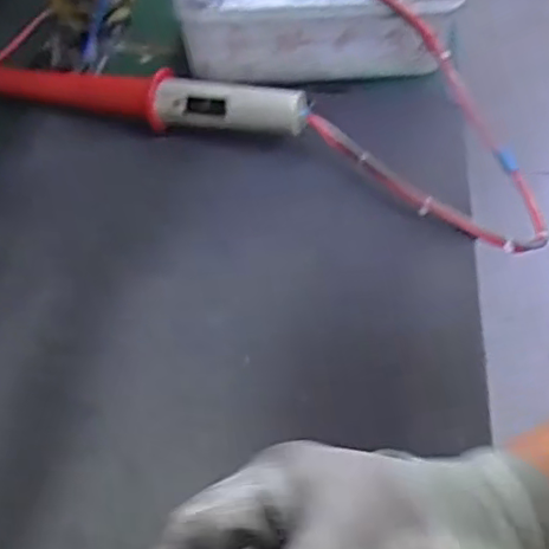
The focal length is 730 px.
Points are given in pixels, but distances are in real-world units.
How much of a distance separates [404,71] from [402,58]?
1.2 centimetres

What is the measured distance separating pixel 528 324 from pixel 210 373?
99.4 cm

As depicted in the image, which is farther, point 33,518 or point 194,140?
point 194,140

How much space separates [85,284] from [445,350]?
220 millimetres

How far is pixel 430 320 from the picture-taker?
441 millimetres

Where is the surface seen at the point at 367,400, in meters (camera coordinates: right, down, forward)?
(0.052, 0.071, 0.407)

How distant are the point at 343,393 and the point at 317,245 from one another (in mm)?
111

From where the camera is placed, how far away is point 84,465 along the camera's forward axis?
1.219ft

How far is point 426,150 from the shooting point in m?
0.586

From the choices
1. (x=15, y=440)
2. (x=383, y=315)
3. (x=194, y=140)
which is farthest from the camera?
(x=194, y=140)

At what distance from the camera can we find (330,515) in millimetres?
227

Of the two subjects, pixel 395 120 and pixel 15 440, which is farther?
pixel 395 120

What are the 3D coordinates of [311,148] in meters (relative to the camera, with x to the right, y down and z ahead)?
(0.026, -0.089, 0.521)

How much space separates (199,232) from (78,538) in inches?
8.35

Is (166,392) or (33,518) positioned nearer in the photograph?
(33,518)

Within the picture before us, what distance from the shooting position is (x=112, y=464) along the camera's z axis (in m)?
0.372

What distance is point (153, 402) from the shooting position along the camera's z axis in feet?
1.317

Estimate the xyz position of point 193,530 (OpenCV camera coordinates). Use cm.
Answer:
(-2.5, 8.0, 22.6)

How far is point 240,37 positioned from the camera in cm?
56.3

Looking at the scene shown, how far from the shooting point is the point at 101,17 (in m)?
0.650

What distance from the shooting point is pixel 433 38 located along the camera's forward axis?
0.570 m

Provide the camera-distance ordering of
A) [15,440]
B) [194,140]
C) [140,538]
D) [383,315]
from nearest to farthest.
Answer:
[140,538]
[15,440]
[383,315]
[194,140]

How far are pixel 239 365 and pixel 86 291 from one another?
0.108 metres
